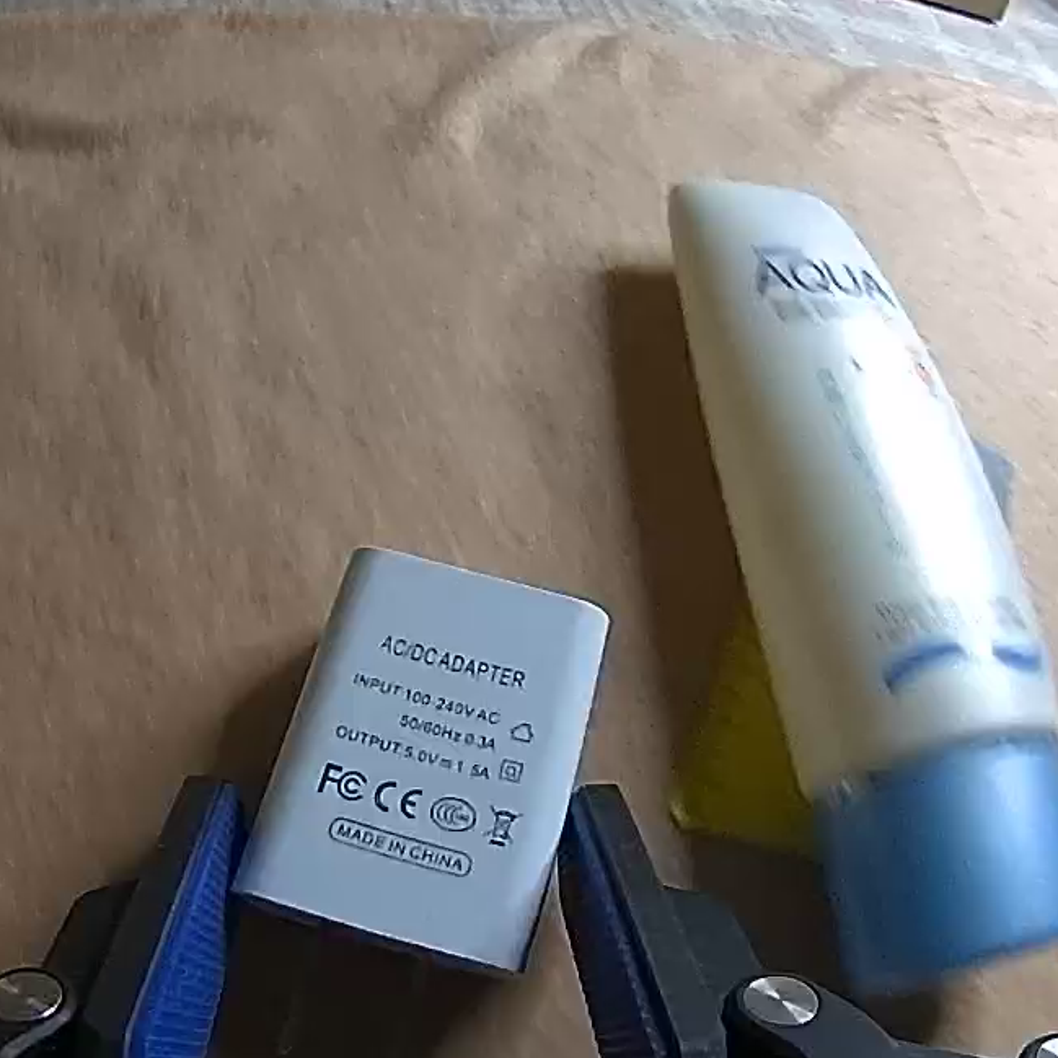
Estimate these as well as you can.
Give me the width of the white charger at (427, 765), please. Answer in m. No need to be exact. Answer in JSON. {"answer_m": 0.03}
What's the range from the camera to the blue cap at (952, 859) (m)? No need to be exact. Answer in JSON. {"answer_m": 0.11}
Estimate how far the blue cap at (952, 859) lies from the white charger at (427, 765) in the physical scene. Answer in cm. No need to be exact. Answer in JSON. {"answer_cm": 7}
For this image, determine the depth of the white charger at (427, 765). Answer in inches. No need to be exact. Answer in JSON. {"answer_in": 4}
